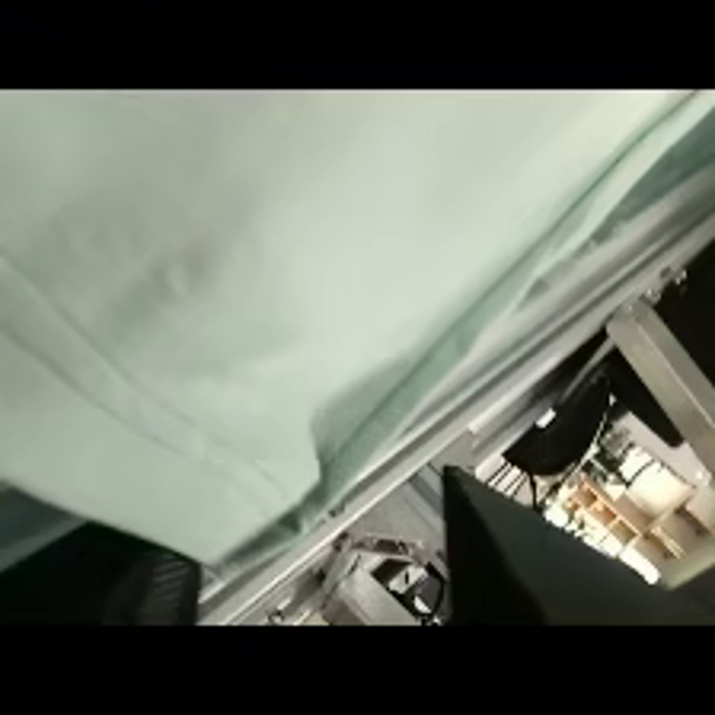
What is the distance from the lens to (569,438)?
1.764 feet

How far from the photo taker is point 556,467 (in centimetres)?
54.7

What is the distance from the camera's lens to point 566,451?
1.781 ft
